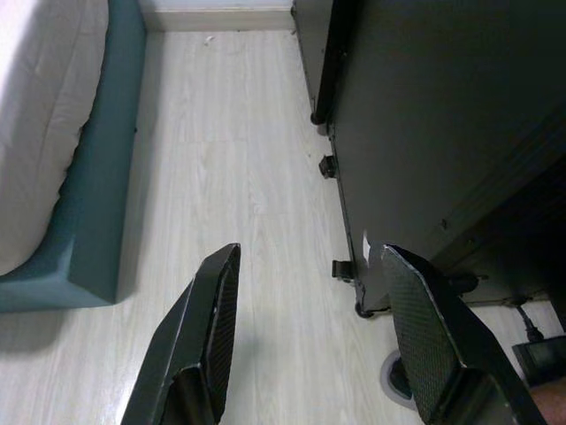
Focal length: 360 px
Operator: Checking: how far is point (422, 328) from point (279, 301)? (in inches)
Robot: 27.1 inches
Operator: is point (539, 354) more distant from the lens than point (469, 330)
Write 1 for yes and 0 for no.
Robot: 1
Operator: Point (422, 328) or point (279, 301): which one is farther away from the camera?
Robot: Point (279, 301)
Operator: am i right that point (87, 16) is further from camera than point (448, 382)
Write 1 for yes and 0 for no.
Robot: 1
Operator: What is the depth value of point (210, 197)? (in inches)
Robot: 34.0 inches
